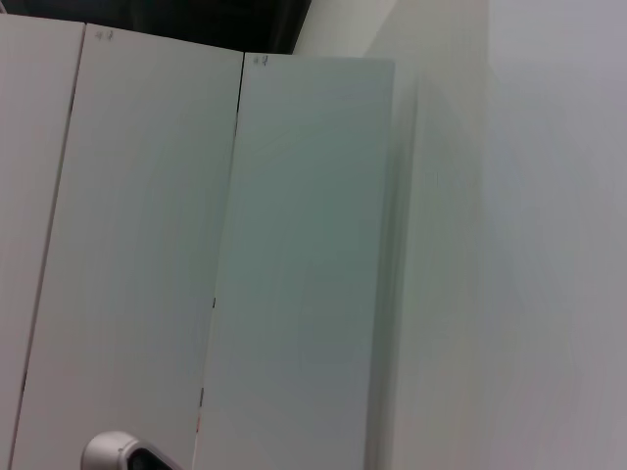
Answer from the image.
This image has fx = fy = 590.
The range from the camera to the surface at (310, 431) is 128.7 centimeters.
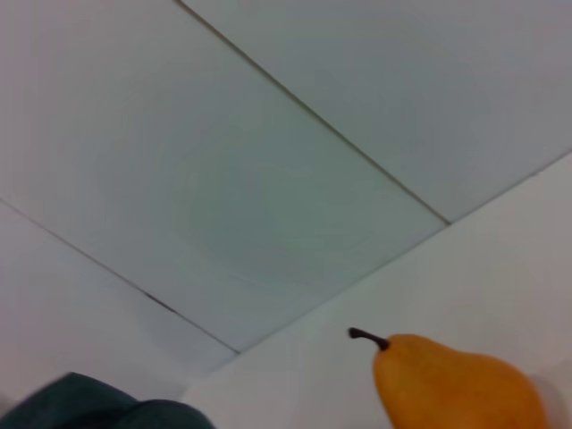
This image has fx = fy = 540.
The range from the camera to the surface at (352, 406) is 44.6 centimeters.
